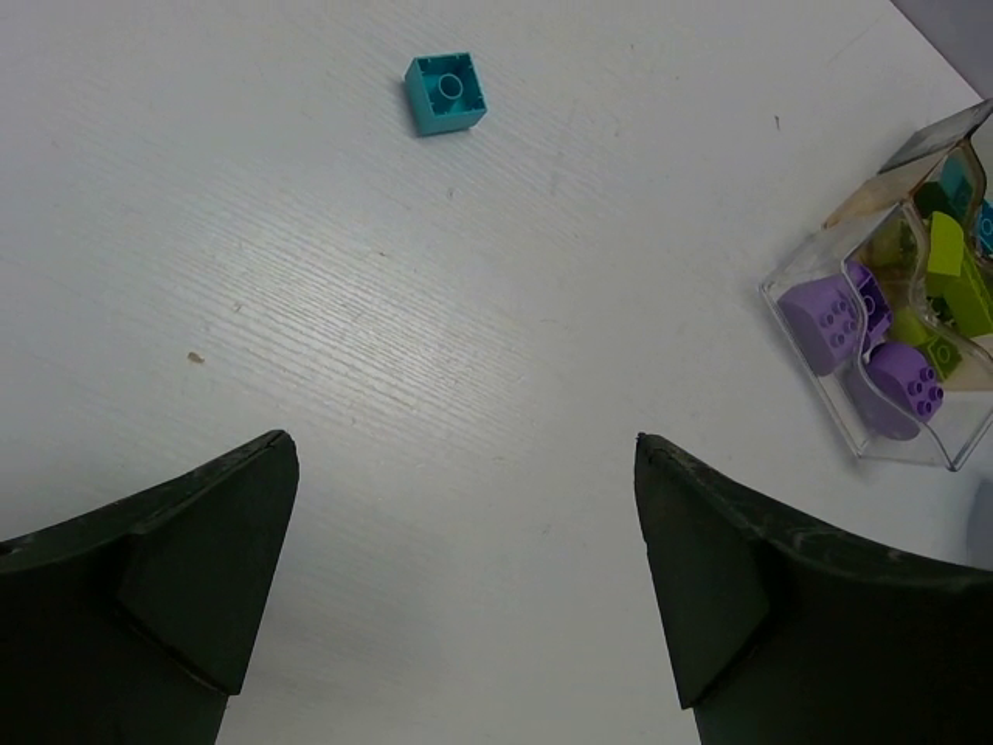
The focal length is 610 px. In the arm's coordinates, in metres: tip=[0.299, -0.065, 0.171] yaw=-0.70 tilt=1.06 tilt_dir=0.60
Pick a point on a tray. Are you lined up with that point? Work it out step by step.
Tray: pixel (931, 450)
Where the gripper would land if lowered straight down: (333, 445)
Gap right in the image ≈ 0.366 m
Gap up in the image ≈ -0.003 m
Image right, in the arm's axes = (cos(yaw), sin(yaw)) = (cos(-0.70), sin(-0.70)) = (0.765, -0.644)
Image up, in the arm's axes = (-sin(yaw), cos(yaw)) = (0.644, 0.765)
Move = gap right · image right + gap up · image up = 0.366 · (0.765, -0.644) + (-0.003) · (0.644, 0.765) = (0.278, -0.238) m
Target = tip + move = (0.299, -0.065) + (0.278, -0.238) = (0.577, -0.303) m
Length of the move = √(0.278² + (-0.238)²) = 0.366 m
Lined up (within 0.02 m)? 0.366 ≥ 0.02, so no
